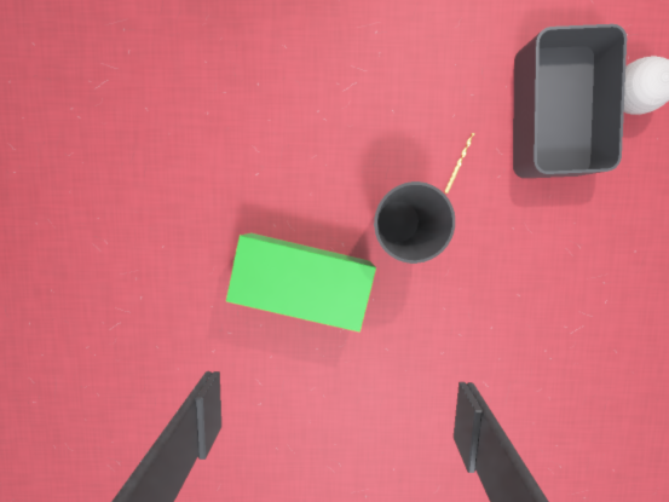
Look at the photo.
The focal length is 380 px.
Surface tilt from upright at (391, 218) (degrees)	90
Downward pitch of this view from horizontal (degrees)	85
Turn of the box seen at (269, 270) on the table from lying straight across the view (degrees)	13
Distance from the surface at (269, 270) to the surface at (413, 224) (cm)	17.9
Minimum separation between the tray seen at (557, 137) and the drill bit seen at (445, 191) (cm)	4.6
